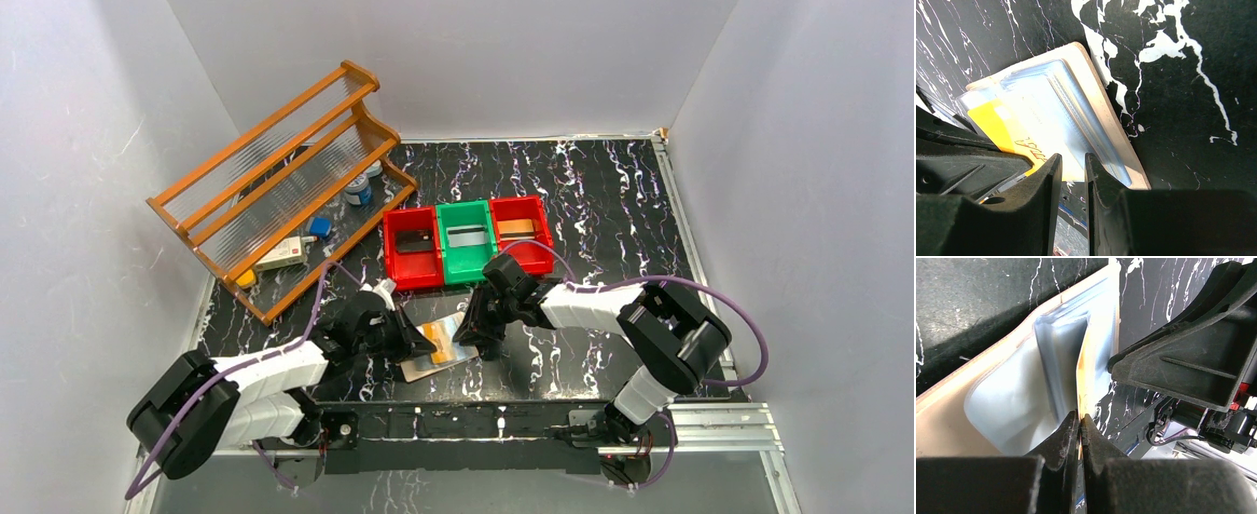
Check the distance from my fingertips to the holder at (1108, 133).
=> 0.032 meters
